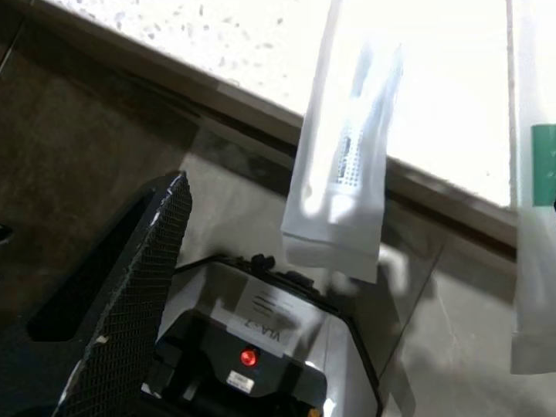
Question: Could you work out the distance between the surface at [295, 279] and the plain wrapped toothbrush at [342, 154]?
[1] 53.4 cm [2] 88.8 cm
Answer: 2

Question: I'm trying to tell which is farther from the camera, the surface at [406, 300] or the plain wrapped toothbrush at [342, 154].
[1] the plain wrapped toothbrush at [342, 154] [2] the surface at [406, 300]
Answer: 2

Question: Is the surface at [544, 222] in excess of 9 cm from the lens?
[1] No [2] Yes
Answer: 2

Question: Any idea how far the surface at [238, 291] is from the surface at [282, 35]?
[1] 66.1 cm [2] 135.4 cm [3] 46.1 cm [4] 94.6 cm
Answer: 1

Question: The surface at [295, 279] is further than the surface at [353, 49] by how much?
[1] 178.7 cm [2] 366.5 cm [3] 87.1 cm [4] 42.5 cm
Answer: 3

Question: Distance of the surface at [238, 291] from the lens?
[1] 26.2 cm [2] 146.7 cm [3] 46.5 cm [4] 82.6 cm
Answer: 4

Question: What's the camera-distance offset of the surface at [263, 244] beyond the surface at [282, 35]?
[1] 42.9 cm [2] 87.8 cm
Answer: 2

